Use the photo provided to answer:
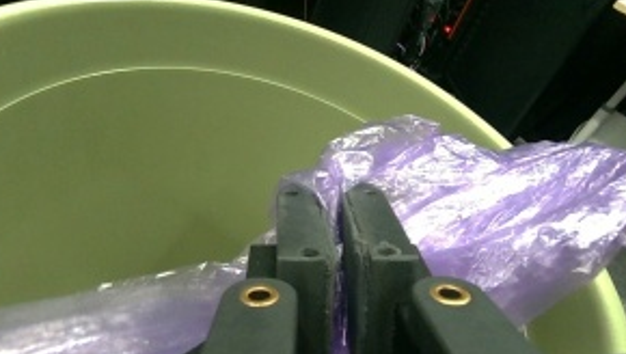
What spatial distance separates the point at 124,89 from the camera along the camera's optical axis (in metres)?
0.198

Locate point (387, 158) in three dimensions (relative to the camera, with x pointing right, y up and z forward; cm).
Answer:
(2.1, 0.5, 13.8)

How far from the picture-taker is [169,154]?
0.220 metres

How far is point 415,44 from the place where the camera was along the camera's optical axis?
6.201ft

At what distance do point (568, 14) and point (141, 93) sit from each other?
1617 mm

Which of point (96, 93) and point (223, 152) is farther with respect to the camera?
point (223, 152)

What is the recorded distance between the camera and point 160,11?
19.2 cm

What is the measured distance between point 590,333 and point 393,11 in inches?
60.33

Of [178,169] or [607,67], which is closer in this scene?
[178,169]

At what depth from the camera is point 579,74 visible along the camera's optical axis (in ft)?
5.427

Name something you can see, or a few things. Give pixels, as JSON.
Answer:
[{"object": "purple film", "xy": [480, 206]}]

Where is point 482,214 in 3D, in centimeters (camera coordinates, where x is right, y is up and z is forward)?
(4.3, -1.0, 12.1)

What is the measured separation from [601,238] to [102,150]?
18.2 cm

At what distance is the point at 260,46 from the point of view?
0.713 ft

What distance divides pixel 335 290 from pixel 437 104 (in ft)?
0.476

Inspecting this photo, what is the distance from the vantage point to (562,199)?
0.415ft

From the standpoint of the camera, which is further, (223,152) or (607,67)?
(607,67)

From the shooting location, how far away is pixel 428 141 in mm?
146
